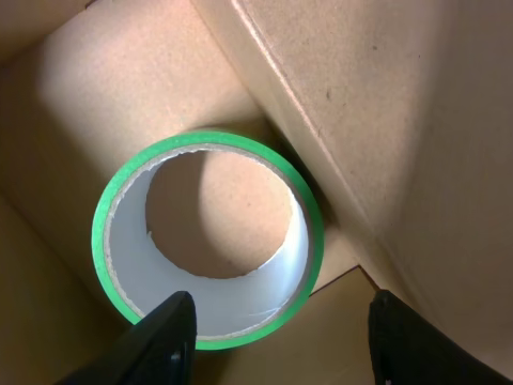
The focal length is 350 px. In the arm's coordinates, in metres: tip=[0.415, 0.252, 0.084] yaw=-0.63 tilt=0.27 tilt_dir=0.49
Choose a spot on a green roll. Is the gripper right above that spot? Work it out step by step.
Green roll: at (246, 305)
Spot straight below the gripper: (259, 225)
Offset right in the image ≈ -0.008 m
Offset up in the image ≈ -0.032 m
Image right, in the arm's axes = (cos(yaw), sin(yaw)) = (cos(-0.63), sin(-0.63)) = (0.808, -0.589)
Image up, in the arm's axes = (-sin(yaw), cos(yaw)) = (0.589, 0.808)
Move = offset right × image right + offset up × image up = -0.008 × (0.808, -0.589) + (-0.032) × (0.589, 0.808) = (-0.025, -0.021) m
New position = tip + move = (0.415, 0.252) + (-0.025, -0.021) = (0.390, 0.231) m
Length of the move = √((-0.025)² + (-0.021)²) = 0.033 m
Lined up (within 0.02 m)? 0.033 ≥ 0.02, so no
